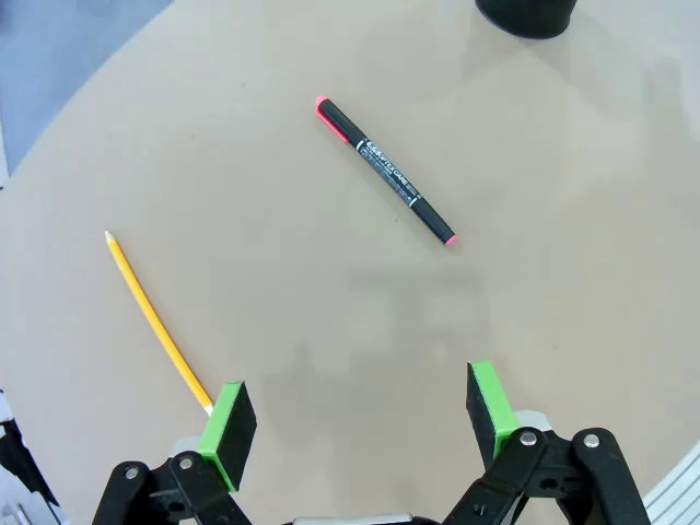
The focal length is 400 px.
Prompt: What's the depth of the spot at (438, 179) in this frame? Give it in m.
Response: About 0.251 m.

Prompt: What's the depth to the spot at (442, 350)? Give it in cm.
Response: About 24.1 cm.

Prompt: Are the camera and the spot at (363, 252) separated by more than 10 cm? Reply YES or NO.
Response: YES.

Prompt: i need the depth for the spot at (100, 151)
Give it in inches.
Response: About 11.9 in.

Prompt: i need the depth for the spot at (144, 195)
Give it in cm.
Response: About 28.8 cm.

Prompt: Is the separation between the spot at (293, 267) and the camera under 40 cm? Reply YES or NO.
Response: YES.

